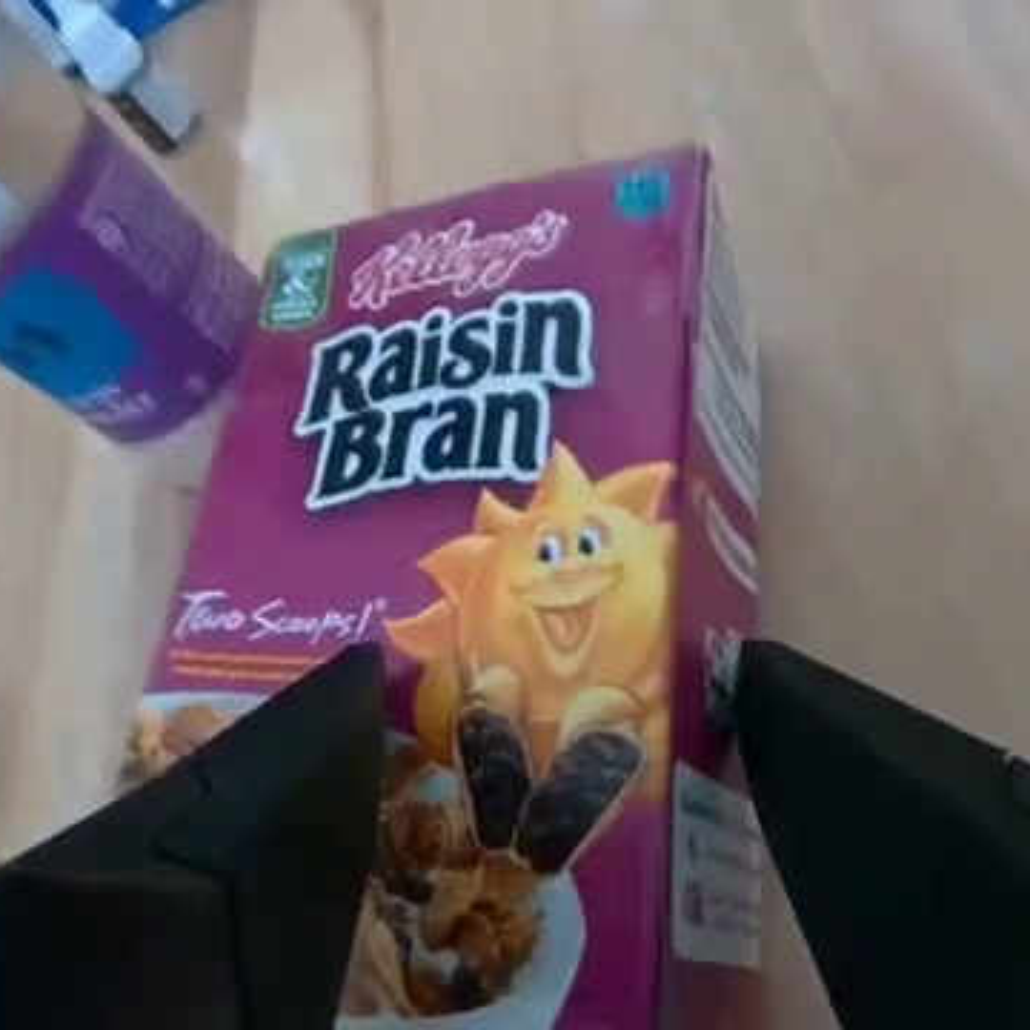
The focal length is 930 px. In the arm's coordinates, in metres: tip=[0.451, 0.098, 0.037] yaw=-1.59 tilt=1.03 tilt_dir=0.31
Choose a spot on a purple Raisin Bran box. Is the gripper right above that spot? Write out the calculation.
Purple Raisin Bran box: at (507, 545)
Spot straight below the gripper: (556, 675)
Gap right in the picture ≈ 0.001 m
Gap up in the picture ≈ 0.011 m
Picture right, in the arm's axes = (cos(yaw), sin(yaw)) = (cos(-1.59), sin(-1.59)) = (-0.019, -1.000)
Picture up, in the arm's axes = (-sin(yaw), cos(yaw)) = (1.000, -0.019)
Move = gap right · picture right + gap up · picture up = 0.001 · (-0.019, -1.000) + 0.011 · (1.000, -0.019) = (0.011, -0.001) m
Target = tip + move = (0.451, 0.098) + (0.011, -0.001) = (0.462, 0.097) m
Distance to move = √(0.011² + (-0.001)²) = 0.011 m
Lined up (within 0.02 m)? 0.011 < 0.02, so yes
